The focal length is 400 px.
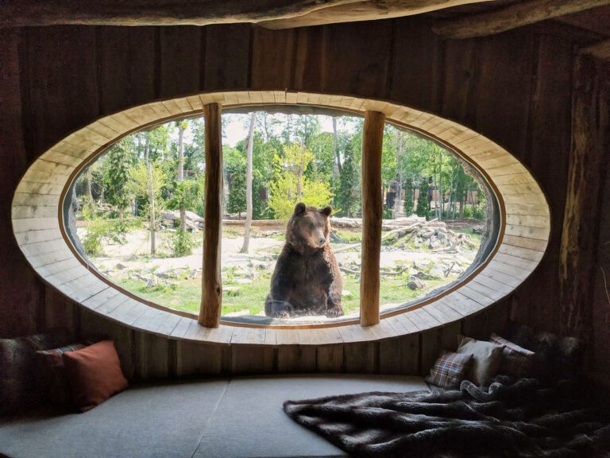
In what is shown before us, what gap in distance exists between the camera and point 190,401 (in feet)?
6.89

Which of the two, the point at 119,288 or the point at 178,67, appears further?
the point at 119,288

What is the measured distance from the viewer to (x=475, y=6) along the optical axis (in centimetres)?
210

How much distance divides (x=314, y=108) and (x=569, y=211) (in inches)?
64.3

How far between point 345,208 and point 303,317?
811 mm

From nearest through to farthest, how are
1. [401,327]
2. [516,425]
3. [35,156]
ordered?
[516,425] < [35,156] < [401,327]

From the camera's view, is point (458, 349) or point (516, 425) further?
point (458, 349)

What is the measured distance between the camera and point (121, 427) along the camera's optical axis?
1.86 meters

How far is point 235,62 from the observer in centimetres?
214

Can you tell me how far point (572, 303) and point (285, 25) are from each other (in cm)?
222

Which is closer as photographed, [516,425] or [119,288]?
[516,425]

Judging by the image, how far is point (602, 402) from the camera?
1984 millimetres

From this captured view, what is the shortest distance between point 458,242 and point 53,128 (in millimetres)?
2598

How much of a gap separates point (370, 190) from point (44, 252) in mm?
1950

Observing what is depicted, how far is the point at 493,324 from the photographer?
2.43 m

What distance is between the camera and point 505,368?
213cm

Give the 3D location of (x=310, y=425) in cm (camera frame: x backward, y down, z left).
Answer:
(-187, 91, -2)

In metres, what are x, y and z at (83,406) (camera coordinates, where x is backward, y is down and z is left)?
(-2.01, 0.89, 1.11)

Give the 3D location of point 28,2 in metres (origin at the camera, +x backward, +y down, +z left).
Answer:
(-1.70, -0.95, 1.17)

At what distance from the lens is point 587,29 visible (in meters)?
2.10

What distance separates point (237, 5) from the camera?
1.62 m

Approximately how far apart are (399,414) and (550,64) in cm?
206

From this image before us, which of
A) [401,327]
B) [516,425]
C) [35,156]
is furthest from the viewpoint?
[401,327]
